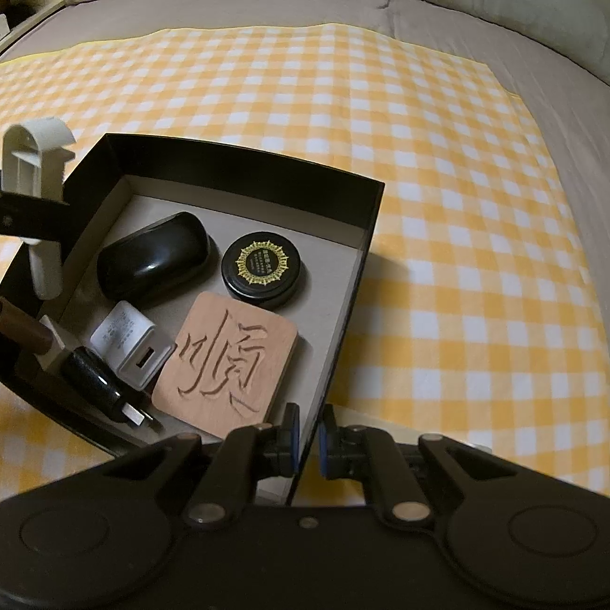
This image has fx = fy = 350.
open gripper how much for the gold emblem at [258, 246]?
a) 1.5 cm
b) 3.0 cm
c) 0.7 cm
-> b) 3.0 cm
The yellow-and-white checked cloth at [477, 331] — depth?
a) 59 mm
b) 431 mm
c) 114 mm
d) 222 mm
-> d) 222 mm
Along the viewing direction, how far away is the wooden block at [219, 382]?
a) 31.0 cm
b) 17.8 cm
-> b) 17.8 cm
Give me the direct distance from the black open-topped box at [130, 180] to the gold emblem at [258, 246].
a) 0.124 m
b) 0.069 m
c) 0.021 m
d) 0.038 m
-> a) 0.124 m
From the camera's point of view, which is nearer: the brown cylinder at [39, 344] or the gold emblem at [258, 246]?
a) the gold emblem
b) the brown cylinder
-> b) the brown cylinder
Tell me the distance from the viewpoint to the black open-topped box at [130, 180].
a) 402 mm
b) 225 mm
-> b) 225 mm
